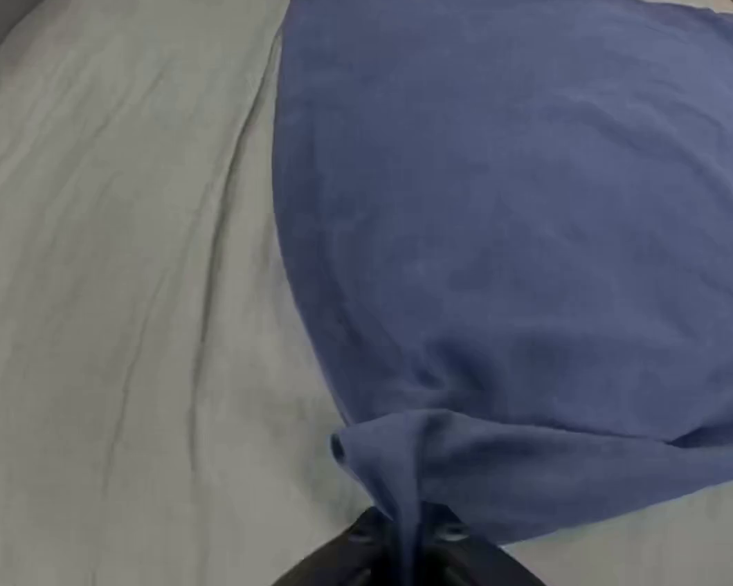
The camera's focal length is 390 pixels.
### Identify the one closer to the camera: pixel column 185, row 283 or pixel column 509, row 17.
Pixel column 185, row 283

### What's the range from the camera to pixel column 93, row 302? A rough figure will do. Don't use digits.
One hundred sixty-four millimetres

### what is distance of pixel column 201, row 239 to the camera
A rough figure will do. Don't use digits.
One hundred seventy-three millimetres

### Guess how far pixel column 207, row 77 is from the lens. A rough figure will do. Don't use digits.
Two hundred twenty-seven millimetres

